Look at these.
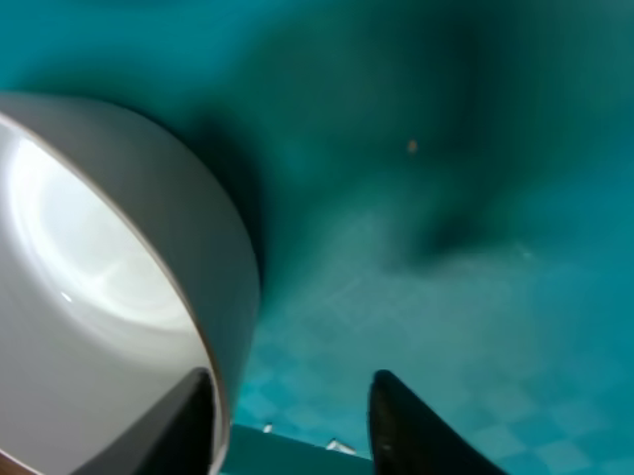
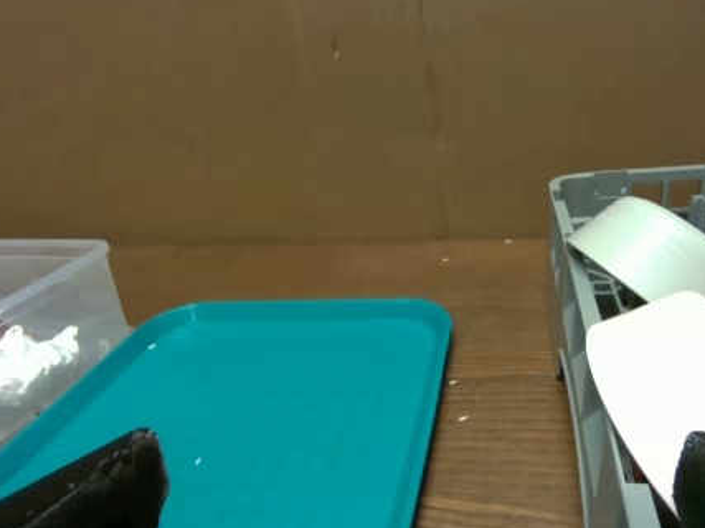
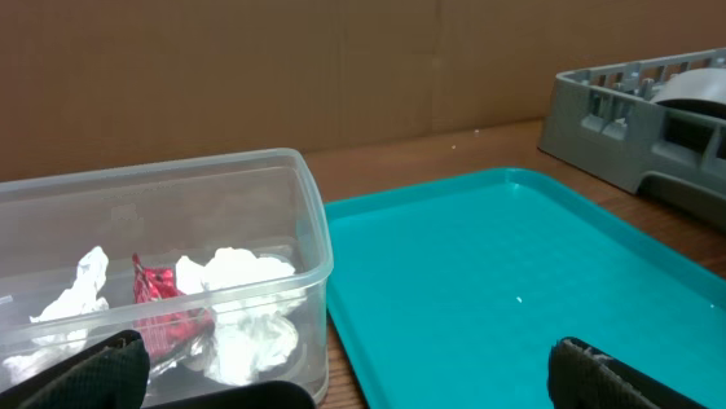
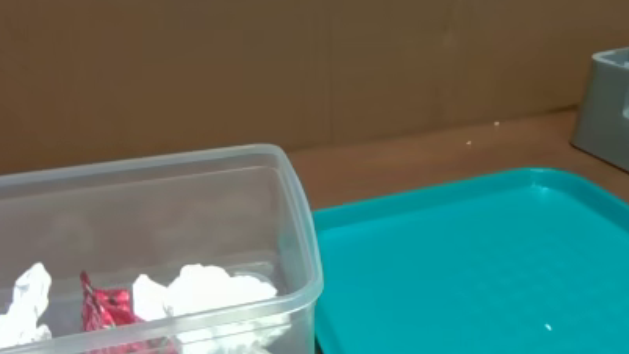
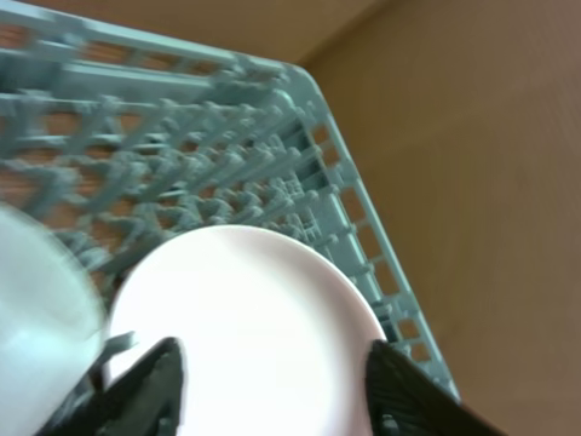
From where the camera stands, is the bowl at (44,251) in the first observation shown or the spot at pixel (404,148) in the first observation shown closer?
The spot at pixel (404,148) in the first observation shown sits closer.

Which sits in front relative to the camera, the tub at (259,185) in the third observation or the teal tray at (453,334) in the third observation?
the teal tray

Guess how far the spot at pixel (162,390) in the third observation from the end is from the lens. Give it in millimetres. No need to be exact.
254 millimeters, roughly.

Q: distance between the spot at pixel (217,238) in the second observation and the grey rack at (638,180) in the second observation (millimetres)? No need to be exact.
Roughly 538 millimeters.

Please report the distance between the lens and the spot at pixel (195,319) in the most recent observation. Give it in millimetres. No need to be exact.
Looks like 265 millimeters.

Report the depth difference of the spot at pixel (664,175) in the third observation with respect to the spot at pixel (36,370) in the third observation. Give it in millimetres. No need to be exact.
253 millimeters more distance.

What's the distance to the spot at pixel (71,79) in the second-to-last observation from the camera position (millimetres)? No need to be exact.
Somewhere near 548 millimeters.

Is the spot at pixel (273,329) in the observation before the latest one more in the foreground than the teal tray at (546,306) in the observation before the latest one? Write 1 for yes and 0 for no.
1

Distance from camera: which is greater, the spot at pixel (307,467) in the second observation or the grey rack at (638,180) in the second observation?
The grey rack at (638,180) in the second observation.

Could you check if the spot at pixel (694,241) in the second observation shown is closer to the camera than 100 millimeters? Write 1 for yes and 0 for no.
0

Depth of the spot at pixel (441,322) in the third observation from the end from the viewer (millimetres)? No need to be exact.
It's about 325 millimeters away.

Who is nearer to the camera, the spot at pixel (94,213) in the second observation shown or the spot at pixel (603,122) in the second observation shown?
The spot at pixel (603,122) in the second observation shown, I think.

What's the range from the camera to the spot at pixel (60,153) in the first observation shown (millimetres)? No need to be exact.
It's 72 millimeters away.

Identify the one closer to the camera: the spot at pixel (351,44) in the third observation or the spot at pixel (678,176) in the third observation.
Closer: the spot at pixel (678,176) in the third observation

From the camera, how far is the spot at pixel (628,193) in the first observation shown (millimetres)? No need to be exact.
Looks like 95 millimeters.

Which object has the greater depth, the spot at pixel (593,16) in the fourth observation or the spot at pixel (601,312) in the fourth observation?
The spot at pixel (593,16) in the fourth observation is the farther one.

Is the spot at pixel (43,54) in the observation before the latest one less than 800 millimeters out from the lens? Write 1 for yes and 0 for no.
1

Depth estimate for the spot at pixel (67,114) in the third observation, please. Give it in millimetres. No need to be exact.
508 millimeters from the camera.

